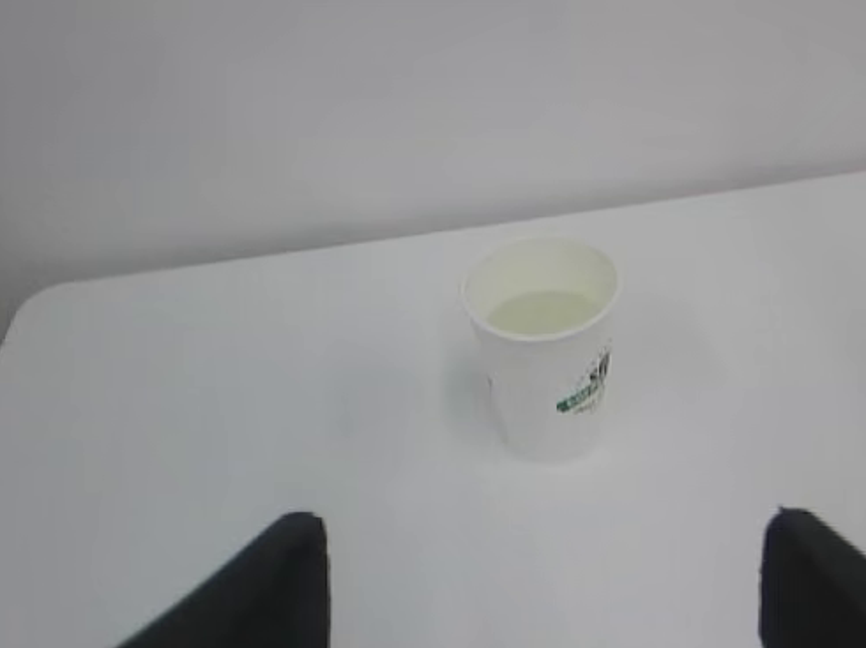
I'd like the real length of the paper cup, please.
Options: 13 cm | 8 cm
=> 13 cm
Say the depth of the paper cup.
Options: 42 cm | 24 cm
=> 42 cm
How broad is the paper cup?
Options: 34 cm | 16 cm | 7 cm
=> 7 cm
